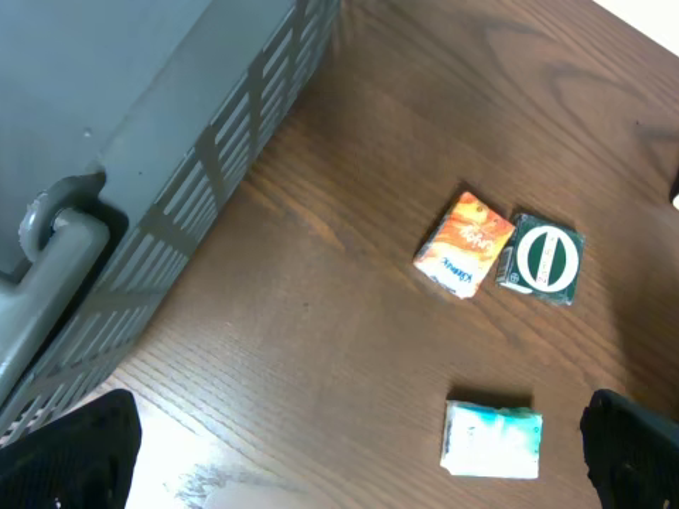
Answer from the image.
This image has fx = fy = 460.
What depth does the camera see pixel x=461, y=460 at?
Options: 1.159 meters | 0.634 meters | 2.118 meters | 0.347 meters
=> 0.347 meters
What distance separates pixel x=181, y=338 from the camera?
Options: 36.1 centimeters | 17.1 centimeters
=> 36.1 centimeters
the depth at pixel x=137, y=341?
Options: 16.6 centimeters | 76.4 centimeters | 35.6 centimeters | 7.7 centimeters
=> 35.6 centimeters
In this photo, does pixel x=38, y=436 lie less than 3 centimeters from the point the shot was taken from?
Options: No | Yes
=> No
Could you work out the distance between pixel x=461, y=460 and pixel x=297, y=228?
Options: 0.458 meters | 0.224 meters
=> 0.224 meters
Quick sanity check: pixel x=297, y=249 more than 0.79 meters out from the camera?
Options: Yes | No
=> No
